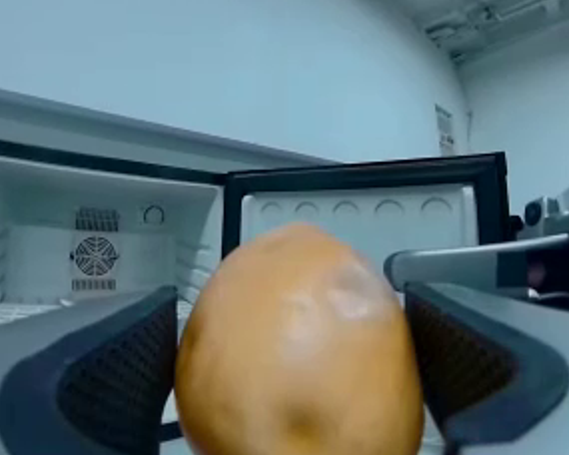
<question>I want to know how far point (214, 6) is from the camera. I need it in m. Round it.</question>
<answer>About 1.12m.</answer>
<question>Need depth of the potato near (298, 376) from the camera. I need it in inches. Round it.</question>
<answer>About 3in.</answer>
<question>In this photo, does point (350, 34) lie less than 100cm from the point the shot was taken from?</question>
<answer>No.</answer>
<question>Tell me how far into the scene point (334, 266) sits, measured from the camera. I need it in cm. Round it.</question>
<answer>About 10cm.</answer>
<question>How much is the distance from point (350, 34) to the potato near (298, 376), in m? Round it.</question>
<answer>About 2.17m.</answer>
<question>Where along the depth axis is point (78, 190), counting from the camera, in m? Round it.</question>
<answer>About 0.56m.</answer>
